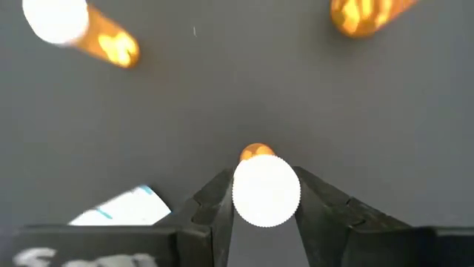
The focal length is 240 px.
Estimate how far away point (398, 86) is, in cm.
15.6
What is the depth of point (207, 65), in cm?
16.8
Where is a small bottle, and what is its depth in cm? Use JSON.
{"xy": [361, 15], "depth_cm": 13.5}
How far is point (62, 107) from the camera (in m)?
0.180
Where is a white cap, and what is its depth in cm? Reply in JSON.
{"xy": [265, 189], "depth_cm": 9.0}
